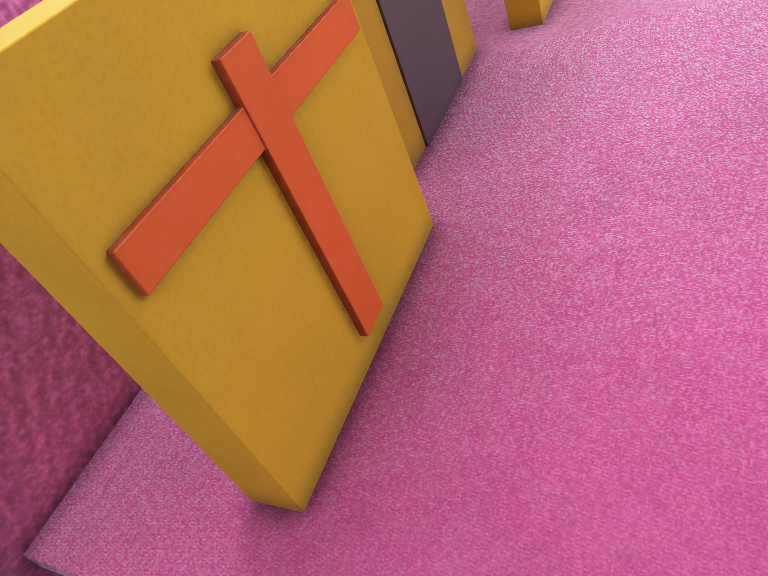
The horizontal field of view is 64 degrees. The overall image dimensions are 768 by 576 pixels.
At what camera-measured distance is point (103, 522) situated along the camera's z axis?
2.700 ft

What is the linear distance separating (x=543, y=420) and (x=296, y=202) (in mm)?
374

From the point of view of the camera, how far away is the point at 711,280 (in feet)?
2.52

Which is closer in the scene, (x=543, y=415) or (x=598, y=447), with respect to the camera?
(x=598, y=447)

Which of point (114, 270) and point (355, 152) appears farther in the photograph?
point (355, 152)

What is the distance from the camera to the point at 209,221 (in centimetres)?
58.6

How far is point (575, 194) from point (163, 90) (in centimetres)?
66.1

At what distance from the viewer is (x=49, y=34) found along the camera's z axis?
0.44m

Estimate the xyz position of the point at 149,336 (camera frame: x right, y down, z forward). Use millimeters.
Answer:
(-199, 41, 527)

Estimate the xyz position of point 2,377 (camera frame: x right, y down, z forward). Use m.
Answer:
(-0.495, 0.116, 0.803)

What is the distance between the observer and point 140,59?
0.51 metres

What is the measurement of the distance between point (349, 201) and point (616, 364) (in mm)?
385

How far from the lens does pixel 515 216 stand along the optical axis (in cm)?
98.7

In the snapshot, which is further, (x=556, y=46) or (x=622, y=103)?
(x=556, y=46)

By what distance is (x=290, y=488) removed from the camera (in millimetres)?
705

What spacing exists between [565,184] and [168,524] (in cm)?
76.6

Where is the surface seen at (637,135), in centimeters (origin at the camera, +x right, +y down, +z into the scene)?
(42.2, -25.4, 103.0)

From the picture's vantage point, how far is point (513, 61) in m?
1.37

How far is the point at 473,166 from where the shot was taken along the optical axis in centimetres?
112.9

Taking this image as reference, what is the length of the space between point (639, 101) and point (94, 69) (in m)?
0.93

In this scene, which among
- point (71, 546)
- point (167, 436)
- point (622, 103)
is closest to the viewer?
point (71, 546)

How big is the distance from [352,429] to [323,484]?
7.9 cm

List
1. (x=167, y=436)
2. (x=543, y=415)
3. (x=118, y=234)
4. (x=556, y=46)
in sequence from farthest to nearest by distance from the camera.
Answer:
(x=556, y=46) → (x=167, y=436) → (x=543, y=415) → (x=118, y=234)
